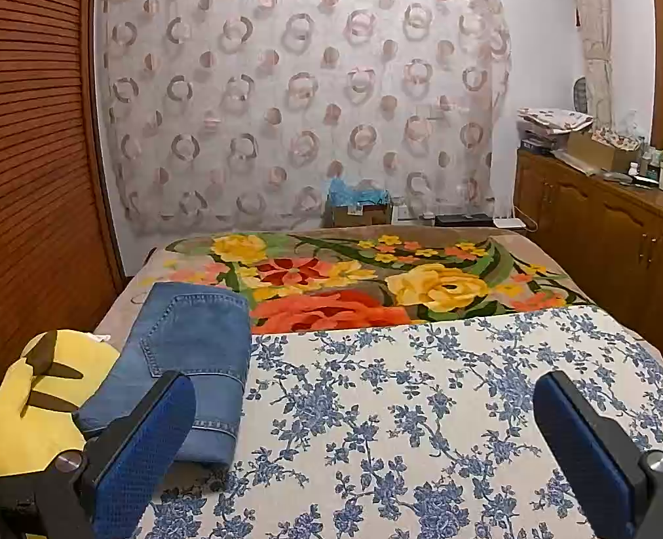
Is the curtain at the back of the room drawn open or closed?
Closed
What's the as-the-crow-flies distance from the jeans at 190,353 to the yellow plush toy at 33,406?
They're about 0.32 meters apart.
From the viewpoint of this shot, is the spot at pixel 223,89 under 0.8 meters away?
Nope
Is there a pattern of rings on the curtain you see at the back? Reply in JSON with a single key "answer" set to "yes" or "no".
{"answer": "yes"}
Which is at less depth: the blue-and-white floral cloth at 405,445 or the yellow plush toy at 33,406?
Should be the blue-and-white floral cloth.
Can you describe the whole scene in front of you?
I'm looking across a bed in a bedroom, with patterned fabrics spread over it and some denim and a yellow plush item on the left. A curtain with a circle pattern hangs at the back. There is slatted brown wood on the left and a wooden cabinet with things on top on the right.
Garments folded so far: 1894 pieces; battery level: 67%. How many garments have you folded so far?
1894 pieces
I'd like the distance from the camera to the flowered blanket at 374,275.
1.21 meters or so.
